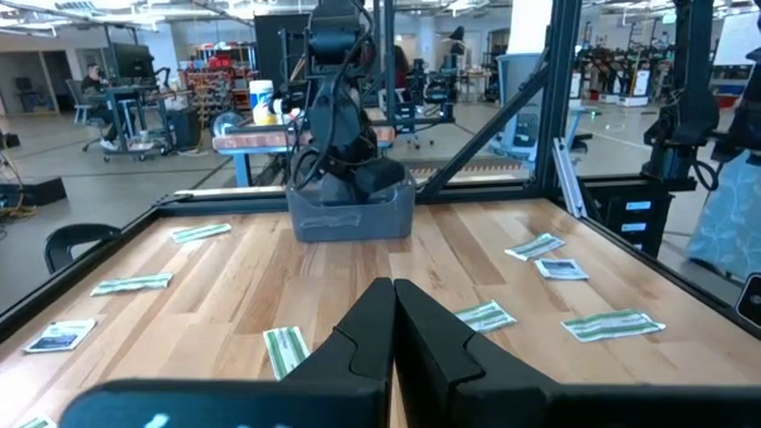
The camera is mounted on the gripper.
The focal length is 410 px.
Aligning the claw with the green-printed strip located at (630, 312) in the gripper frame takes 27 centimeters right and 17 centimeters down.
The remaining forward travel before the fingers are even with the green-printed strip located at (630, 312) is 27 centimeters.
